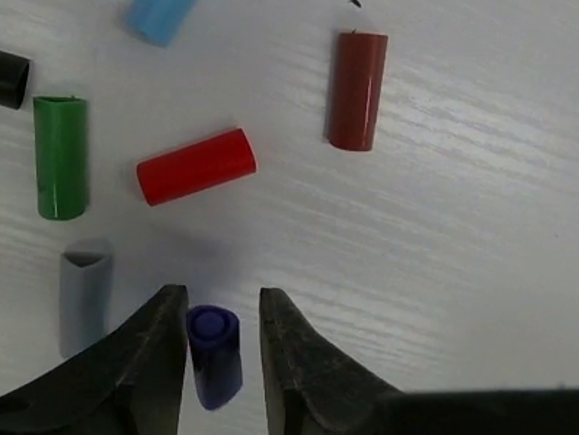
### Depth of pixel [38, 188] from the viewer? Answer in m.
around 0.142 m

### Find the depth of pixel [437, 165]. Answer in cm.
around 17.1 cm

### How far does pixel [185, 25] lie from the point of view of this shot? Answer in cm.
around 14.3 cm

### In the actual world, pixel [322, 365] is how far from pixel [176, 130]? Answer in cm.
around 8.4 cm

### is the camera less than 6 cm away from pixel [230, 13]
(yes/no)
no

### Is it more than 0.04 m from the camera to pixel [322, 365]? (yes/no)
yes

